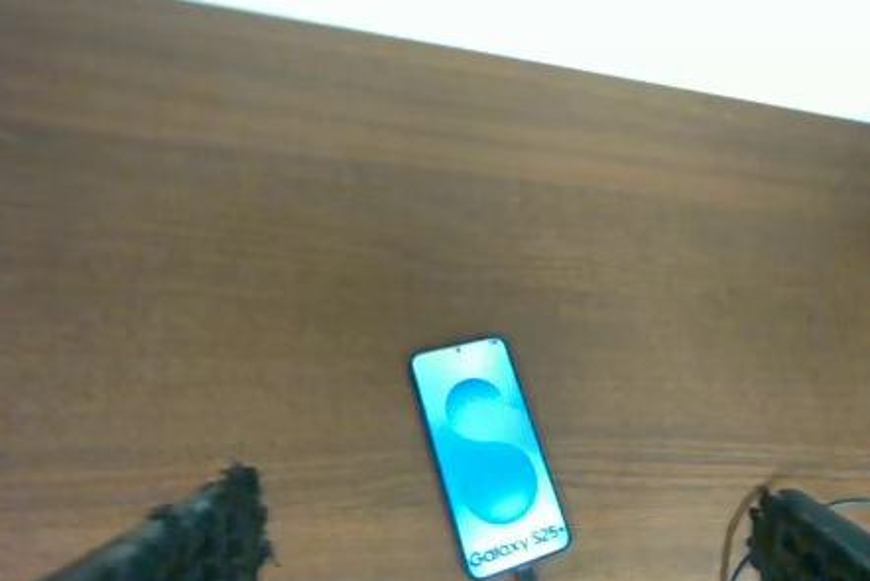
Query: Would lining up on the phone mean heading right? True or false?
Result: false
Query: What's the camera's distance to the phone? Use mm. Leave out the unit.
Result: 434
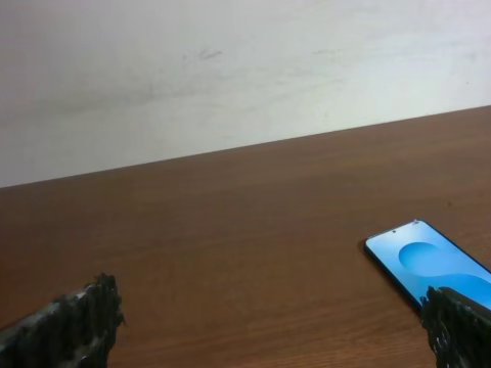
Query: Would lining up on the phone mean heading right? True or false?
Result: true
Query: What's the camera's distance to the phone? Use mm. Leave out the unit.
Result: 315
